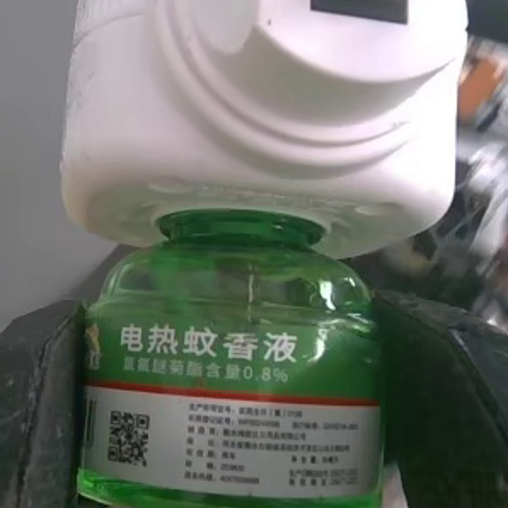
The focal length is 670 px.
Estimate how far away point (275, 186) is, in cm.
8.5
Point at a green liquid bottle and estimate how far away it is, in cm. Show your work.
Position in the image: (234, 362)
Edge pixels: (86, 361), (377, 375)
Apparent size = sqrt((377 - 86)^2 + (375 - 361)^2) = 291 px
Physical size: about 3.8 cm
Depth = focal length * physical size / apparent size = 670 * 3.8 / 291 = 8.7 cm
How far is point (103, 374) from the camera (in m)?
0.09
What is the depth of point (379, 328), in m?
0.09
